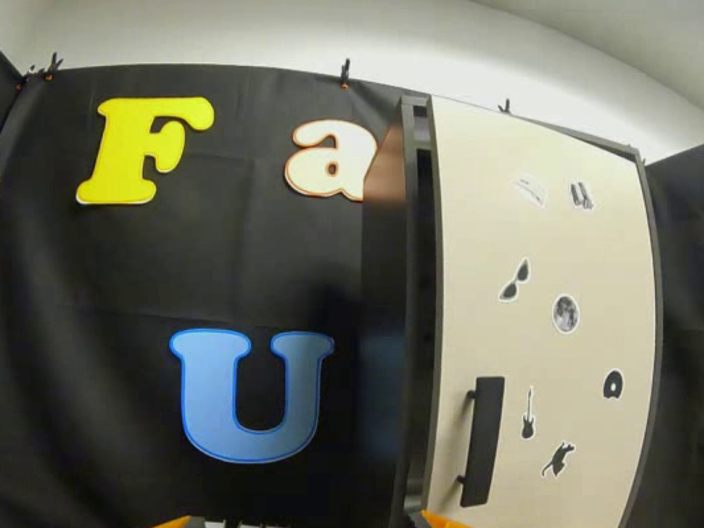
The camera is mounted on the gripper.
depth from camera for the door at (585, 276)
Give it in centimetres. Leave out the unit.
47.3
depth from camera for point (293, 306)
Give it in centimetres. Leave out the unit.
85.4
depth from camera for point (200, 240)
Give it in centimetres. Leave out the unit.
83.5
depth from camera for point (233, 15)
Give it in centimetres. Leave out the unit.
100.7
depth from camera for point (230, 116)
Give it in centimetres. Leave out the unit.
91.4
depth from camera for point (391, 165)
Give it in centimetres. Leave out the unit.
55.7
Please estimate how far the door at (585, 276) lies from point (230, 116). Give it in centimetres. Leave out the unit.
82.7
